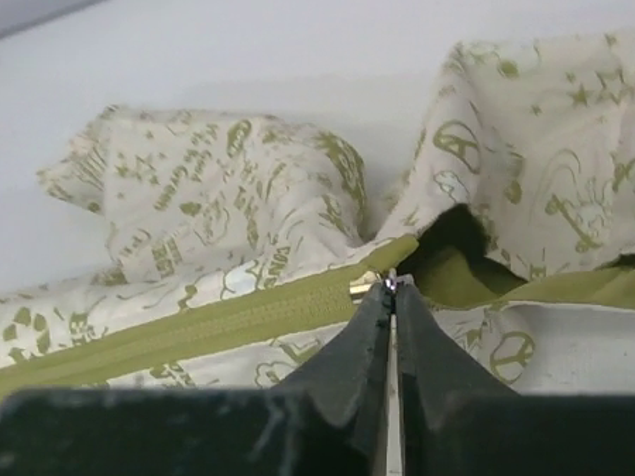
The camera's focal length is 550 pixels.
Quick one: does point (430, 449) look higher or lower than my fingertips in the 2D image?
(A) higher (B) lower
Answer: B
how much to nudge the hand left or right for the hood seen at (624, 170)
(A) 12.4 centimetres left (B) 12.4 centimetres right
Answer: B
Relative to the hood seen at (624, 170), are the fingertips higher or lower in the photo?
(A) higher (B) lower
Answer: B
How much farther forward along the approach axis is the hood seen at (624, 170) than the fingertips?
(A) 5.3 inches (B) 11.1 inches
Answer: A
